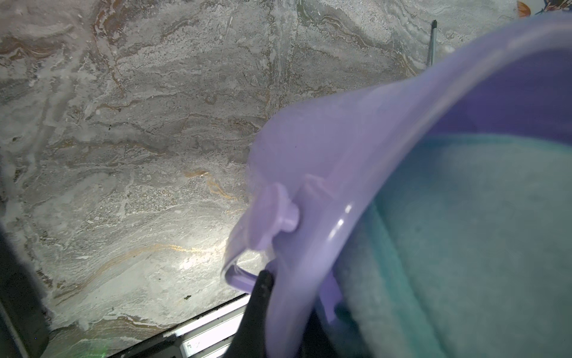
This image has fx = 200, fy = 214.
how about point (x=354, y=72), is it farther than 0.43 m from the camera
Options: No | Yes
No
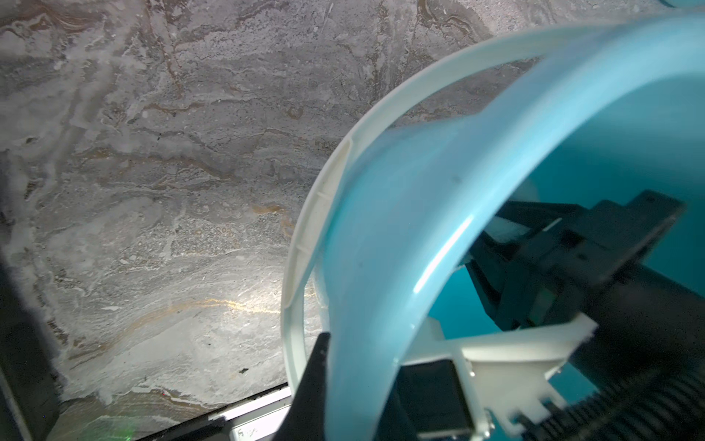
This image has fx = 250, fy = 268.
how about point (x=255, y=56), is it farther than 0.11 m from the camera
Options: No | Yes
Yes
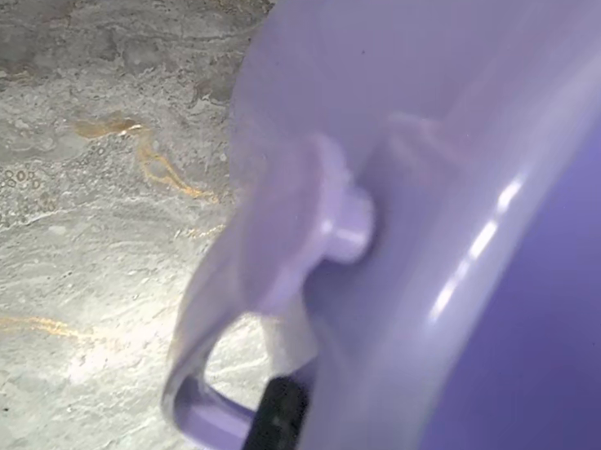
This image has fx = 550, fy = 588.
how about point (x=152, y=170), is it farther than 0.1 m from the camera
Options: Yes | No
Yes
